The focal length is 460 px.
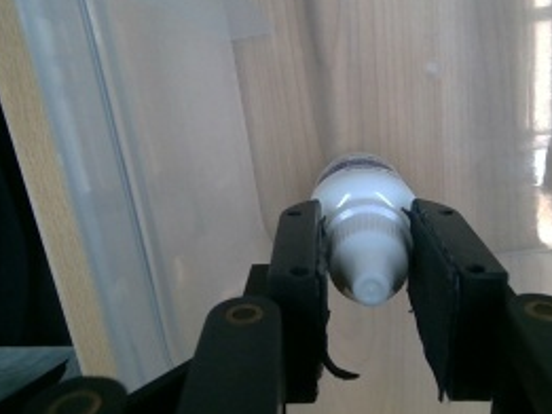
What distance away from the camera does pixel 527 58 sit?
0.15 m

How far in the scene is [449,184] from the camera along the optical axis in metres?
0.16

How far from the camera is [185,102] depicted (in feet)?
0.56

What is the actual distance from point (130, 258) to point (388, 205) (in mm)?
122

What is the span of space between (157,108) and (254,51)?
4.1 cm

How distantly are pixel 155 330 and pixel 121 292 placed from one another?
21 mm

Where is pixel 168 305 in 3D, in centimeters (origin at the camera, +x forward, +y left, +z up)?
(19.2, 4.3, -4.0)

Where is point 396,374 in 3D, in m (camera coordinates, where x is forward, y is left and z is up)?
(0.187, -0.050, -0.070)

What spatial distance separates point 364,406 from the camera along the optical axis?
0.633 ft

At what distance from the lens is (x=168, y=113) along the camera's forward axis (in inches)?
6.77

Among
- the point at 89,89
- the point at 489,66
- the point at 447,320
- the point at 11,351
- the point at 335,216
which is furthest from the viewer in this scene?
the point at 11,351

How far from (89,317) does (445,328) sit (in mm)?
164

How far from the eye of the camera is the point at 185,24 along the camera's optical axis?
0.16 m

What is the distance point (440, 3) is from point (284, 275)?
122mm

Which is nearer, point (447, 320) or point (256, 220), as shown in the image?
point (447, 320)

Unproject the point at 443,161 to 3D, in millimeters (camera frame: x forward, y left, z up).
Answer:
(163, -61, 17)

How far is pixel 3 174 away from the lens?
223 millimetres

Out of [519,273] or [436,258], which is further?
[519,273]

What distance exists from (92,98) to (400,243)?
0.434 ft

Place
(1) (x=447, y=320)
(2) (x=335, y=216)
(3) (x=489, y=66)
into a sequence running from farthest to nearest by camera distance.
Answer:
(3) (x=489, y=66) > (2) (x=335, y=216) > (1) (x=447, y=320)

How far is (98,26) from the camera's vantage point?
16.8cm

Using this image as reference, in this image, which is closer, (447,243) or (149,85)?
(447,243)

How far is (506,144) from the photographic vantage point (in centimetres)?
15.8
